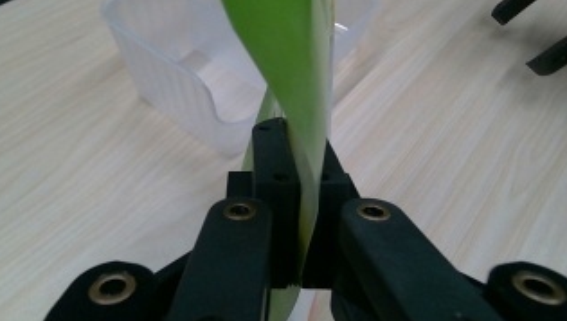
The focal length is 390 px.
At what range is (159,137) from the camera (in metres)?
0.33

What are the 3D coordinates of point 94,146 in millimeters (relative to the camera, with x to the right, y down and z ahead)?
(-161, -12, 322)

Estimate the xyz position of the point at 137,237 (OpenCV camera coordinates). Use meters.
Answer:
(-0.107, 0.056, 0.281)

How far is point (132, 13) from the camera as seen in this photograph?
1.030 feet

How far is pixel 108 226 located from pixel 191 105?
0.358ft

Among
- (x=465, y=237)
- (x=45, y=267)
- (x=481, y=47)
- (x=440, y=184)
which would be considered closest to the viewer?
(x=45, y=267)

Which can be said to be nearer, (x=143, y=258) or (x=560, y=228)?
(x=143, y=258)

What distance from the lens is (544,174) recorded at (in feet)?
1.13

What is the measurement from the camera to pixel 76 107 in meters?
0.34

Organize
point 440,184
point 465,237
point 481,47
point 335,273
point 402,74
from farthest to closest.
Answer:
point 481,47
point 402,74
point 440,184
point 465,237
point 335,273

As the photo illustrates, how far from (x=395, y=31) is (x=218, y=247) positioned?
427mm

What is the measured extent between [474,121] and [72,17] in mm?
432

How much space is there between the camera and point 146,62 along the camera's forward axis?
28.4 centimetres

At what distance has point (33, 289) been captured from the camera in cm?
25.4

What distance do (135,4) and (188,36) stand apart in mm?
76

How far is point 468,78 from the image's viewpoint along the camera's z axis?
40.5cm

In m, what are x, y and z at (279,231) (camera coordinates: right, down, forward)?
(-0.001, 0.016, 0.087)

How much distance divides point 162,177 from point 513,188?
0.29m

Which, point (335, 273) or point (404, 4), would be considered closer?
point (335, 273)

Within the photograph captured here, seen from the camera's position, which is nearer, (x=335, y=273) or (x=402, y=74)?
(x=335, y=273)

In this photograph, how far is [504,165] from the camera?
346mm

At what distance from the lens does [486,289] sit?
65 millimetres

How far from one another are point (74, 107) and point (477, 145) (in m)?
0.36
